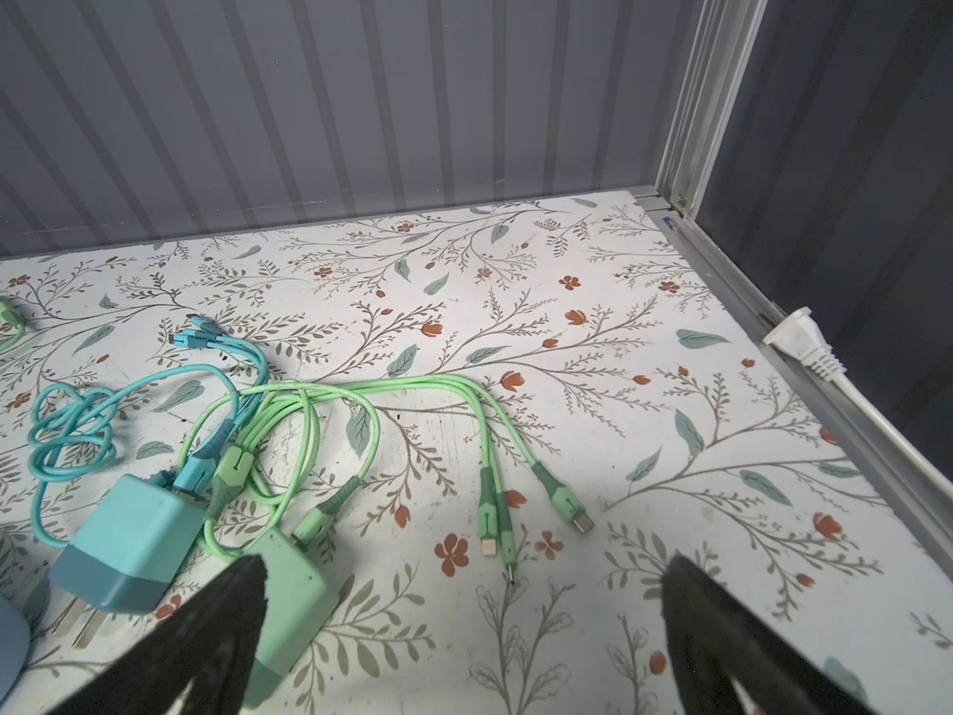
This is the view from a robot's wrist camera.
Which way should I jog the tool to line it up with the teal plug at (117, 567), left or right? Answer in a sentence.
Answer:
It's left for the teal plug at (117, 567).
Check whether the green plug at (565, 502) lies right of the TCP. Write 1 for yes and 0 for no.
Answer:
1
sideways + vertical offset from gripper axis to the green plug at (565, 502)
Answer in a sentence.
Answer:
Move 2.0 in right and 2.5 in down.
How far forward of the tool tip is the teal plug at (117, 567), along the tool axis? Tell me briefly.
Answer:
Looks like 2.0 in.
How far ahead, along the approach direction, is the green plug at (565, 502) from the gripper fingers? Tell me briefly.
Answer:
3.2 in.
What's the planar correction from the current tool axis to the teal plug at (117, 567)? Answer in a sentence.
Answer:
The gripper should go 5.7 in left and 2.6 in down.
